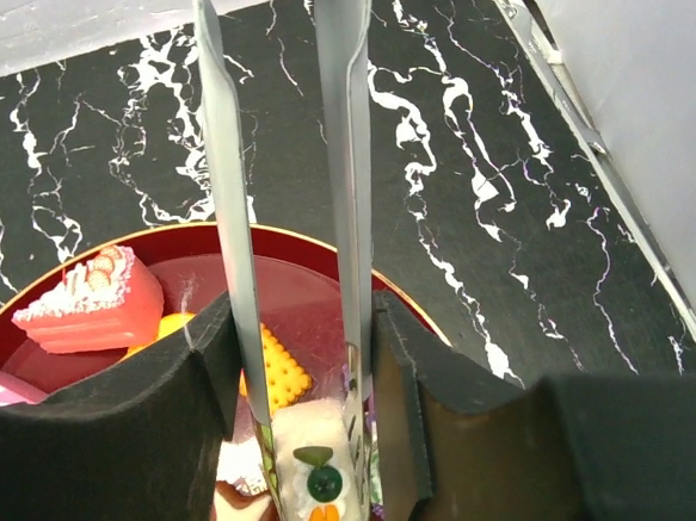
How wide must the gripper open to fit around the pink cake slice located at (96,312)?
4.6 centimetres
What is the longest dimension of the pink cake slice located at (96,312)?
7.0 centimetres
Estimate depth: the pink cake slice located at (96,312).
25.6 centimetres
